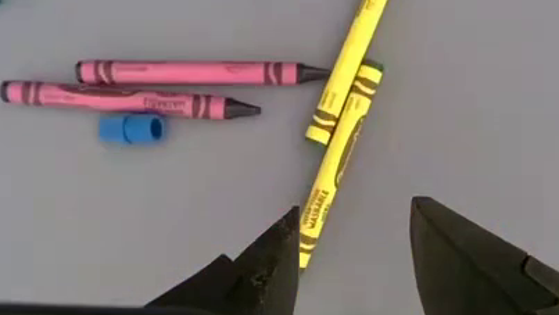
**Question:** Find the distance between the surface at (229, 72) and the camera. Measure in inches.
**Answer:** About 6.3 inches

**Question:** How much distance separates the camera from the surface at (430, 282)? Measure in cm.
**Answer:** About 8.9 centimeters

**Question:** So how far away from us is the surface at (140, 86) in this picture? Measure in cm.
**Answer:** About 16.8 centimeters

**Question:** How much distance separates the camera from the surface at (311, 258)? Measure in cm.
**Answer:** About 16.9 centimeters

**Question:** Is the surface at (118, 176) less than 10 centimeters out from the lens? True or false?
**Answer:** False

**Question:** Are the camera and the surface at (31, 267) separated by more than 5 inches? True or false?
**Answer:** True

